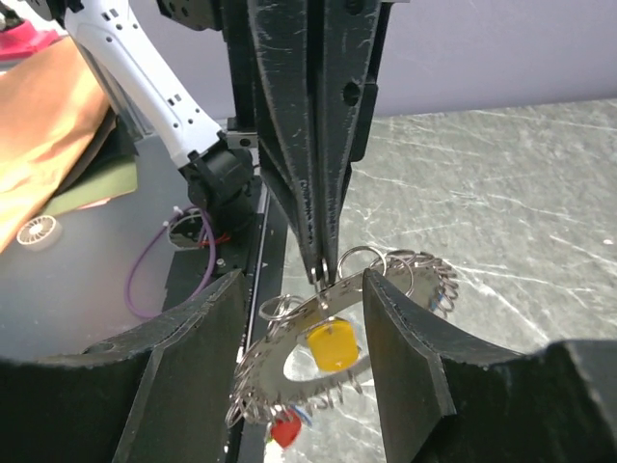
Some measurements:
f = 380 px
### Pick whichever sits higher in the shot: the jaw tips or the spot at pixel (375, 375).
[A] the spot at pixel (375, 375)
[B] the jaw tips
B

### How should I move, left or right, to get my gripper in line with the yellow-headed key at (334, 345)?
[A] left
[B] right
B

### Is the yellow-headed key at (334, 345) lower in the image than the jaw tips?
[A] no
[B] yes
B

